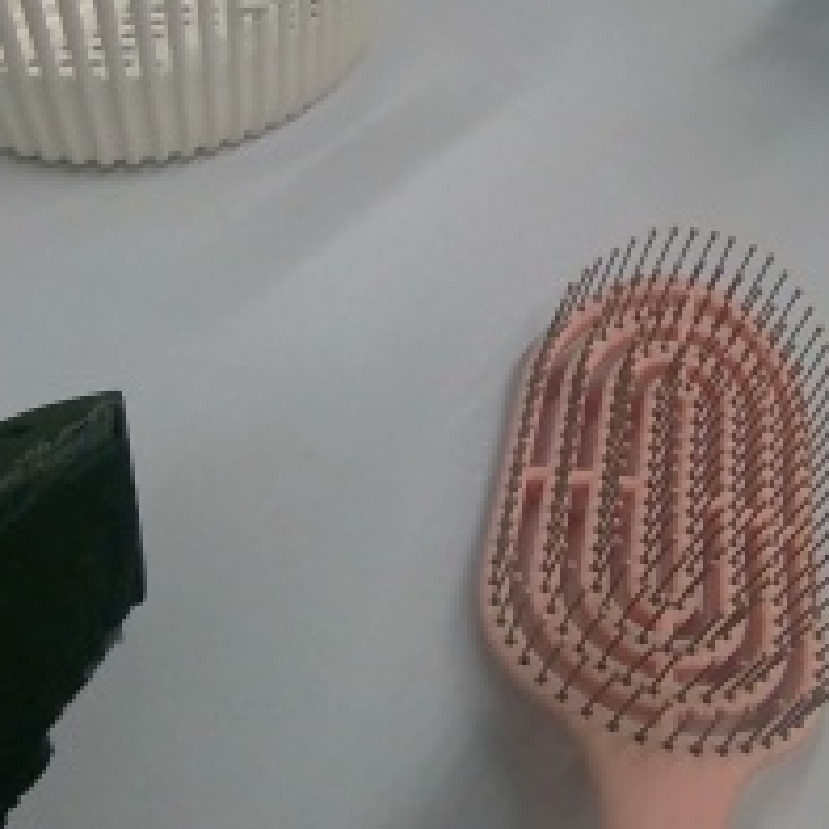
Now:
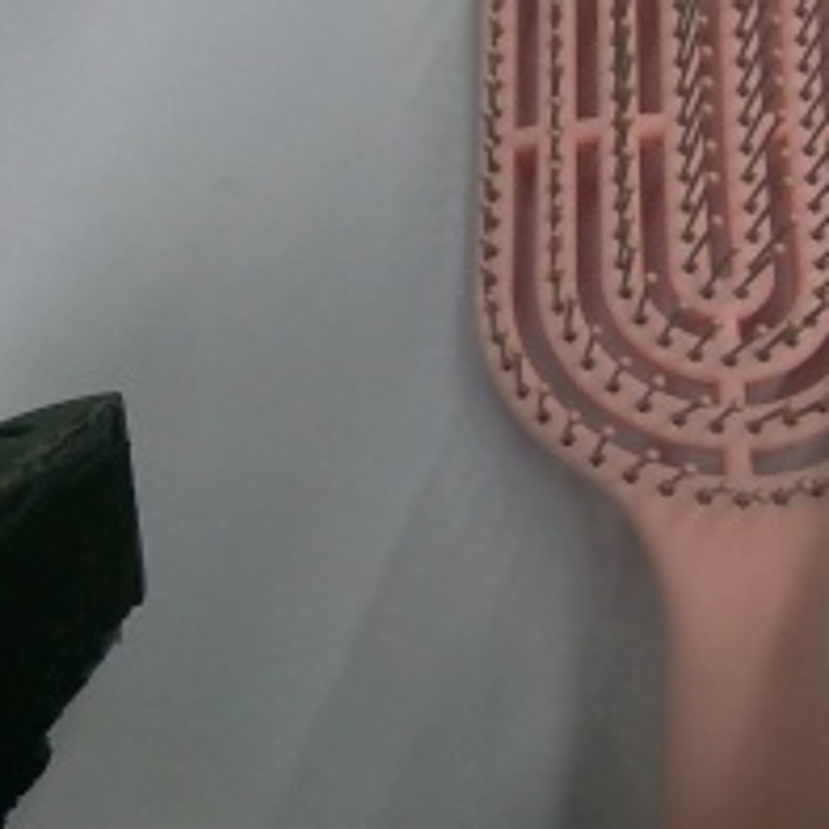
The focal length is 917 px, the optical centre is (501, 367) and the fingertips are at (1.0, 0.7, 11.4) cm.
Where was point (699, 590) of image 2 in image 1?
[628, 810]
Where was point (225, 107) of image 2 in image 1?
[317, 401]
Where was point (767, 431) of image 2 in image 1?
[690, 704]
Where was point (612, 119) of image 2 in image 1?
[601, 474]
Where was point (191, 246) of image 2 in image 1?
[264, 487]
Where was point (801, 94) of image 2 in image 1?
[730, 488]
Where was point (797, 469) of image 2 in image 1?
[711, 735]
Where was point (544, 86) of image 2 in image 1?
[557, 442]
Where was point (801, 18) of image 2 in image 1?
[734, 441]
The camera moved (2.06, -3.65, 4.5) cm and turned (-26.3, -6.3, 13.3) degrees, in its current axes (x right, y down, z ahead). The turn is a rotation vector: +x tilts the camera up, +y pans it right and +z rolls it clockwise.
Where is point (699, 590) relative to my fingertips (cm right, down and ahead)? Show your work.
Same point in image 1: (628, 810)
Lens distortion: small
With the camera's turn undone = (628, 810) rotated by (26.3, 6.3, -13.3) degrees = (762, 318)
Parallax in y = 318 − 590 = -272 px
Pixels from centre = 318 − 367 = -49 px
Depth = (focal length × move down − pixels from centre × move ahead) ÷ parallax = (917 × (-3.65) − (-49) × 4.5) ÷ (-272) = (-3347.05 − (-220.5)) ÷ (-272) = -3126.55 ÷ (-272) = 11.5 cm
Right of the camera = (x − centre x) × depth ÷ focal length = (699 − 501) × 11.5 ÷ 917 = 2.5 cm
Down from the camera = (y − centre y) × depth ÷ focal length = (590 − 367) × 11.5 ÷ 917 = 2.8 cm
From the fingertips = (right, down, depth) − fingertips = (2.5, 2.8, 11.5) − (1.0, 0.7, 11.4) = (1.5, 2.1, 0.1) cm
Would the fingertips close on that exact spot? no
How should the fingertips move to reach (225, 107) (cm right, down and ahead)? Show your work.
Same point in image 1: (317, 401)
Lens distortion: small
With the camera's turn undone = (317, 401) rotated by (26.3, 6.3, -13.3) degrees = (372, -3)
Parallax in x = 372 − 225 = 147 px
Pixels from centre = 372 − 501 = -129 px
Depth = (focal length × move right − pixels from centre × move ahead) ÷ parallax = (917 × 2.06 − (-129) × 4.5) ÷ 147 = (1889.02 − (-580.5)) ÷ 147 = 2469.52 ÷ 147 = 16.8 cm
Right of the camera = (x − centre x) × depth ÷ focal length = (225 − 501) × 16.8 ÷ 917 = -5.1 cm
Down from the camera = (y − centre y) × depth ÷ focal length = (107 − 367) × 16.8 ÷ 917 = -4.8 cm
From the fingertips = (right, down, depth) − fingertips = (-5.1, -4.8, 16.8) − (1.0, 0.7, 11.4) = (-6.1, -5.5, 5.4) cm
Would the fingertips close on that exact spot? no
